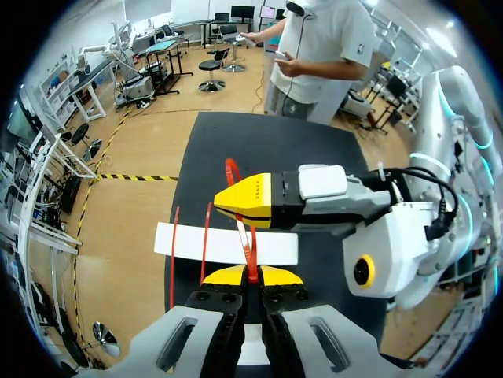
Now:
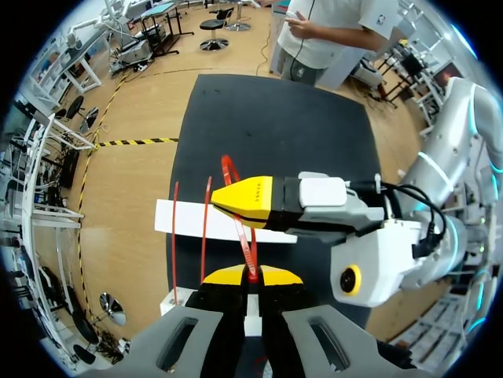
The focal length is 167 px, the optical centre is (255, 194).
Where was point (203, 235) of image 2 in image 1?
[203, 258]
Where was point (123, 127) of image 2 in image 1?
[125, 162]
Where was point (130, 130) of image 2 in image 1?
[131, 165]
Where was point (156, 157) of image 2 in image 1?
[156, 194]
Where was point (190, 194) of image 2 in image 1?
[190, 221]
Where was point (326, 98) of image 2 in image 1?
[317, 130]
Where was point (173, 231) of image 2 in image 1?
[172, 254]
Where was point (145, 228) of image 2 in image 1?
[143, 262]
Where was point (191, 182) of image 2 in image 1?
[191, 211]
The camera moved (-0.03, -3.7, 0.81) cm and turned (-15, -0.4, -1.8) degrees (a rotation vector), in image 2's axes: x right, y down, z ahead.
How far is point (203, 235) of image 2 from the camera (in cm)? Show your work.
Match in image 1: (203, 258)
Lens distortion: too large to triangulate
Estimated depth ≈ 28.5 cm
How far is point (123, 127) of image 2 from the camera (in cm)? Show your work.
Match in image 1: (125, 162)
Lens distortion: too large to triangulate
Estimated depth ≈ 115.4 cm
